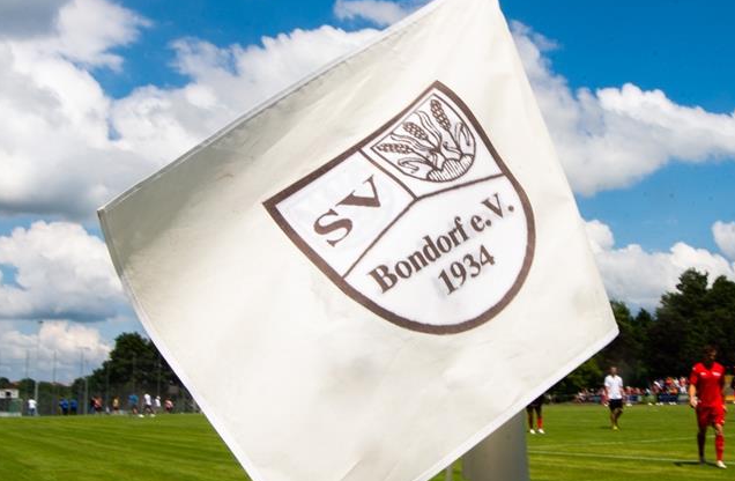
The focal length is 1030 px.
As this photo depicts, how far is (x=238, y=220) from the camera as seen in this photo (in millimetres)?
1772

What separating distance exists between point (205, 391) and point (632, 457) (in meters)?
20.0

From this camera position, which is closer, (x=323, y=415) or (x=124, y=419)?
(x=323, y=415)

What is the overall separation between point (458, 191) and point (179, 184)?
19.8 inches

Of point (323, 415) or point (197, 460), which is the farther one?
point (197, 460)

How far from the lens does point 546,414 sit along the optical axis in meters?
54.0

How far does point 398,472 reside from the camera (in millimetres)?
1727

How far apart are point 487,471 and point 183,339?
647 mm

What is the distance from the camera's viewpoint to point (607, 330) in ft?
6.55

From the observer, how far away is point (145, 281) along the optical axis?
69.9 inches

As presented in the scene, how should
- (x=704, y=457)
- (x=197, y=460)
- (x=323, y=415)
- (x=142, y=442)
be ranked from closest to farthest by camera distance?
(x=323, y=415) < (x=704, y=457) < (x=197, y=460) < (x=142, y=442)

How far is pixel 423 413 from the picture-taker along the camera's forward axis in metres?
1.75

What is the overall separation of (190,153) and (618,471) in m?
16.8

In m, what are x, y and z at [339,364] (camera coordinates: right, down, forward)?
(-0.05, 0.21, 1.73)

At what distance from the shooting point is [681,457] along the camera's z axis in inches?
783

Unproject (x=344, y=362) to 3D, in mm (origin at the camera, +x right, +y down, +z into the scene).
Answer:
(-36, 202, 1727)

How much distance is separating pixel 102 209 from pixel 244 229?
23 cm

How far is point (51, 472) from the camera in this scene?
22.6 meters

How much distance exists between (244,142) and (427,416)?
0.55 m

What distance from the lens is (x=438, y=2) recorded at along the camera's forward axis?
1968 millimetres

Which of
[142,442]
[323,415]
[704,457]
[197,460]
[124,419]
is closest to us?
[323,415]

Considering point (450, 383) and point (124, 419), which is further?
point (124, 419)

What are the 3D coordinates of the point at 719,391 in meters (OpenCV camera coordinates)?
(6.23, 2.68, 17.76)
